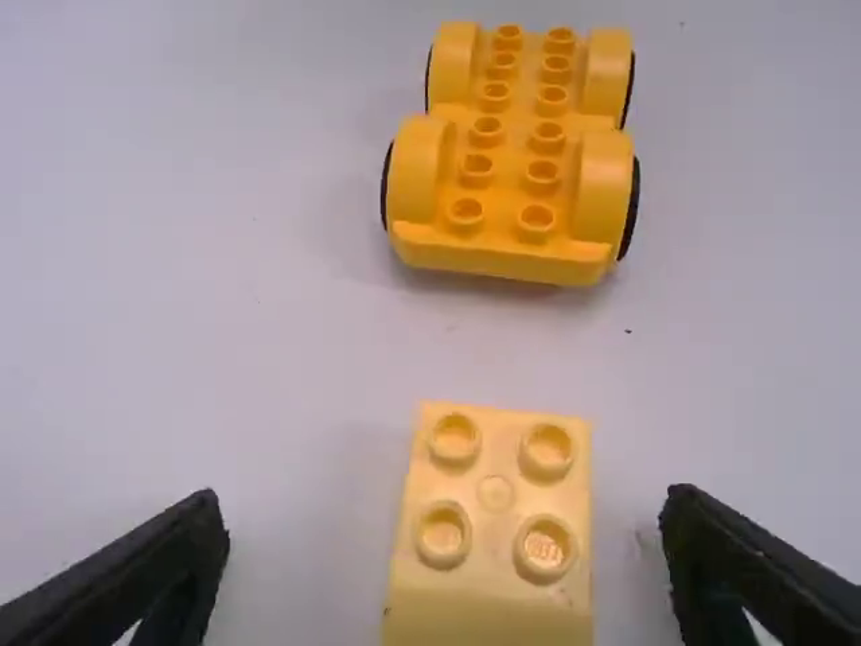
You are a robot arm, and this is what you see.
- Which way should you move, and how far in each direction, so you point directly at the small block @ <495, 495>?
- 0.8 centimeters to the right and 0.9 centimeters up should do it.
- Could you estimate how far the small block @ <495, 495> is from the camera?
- 8.7 centimeters from the camera.
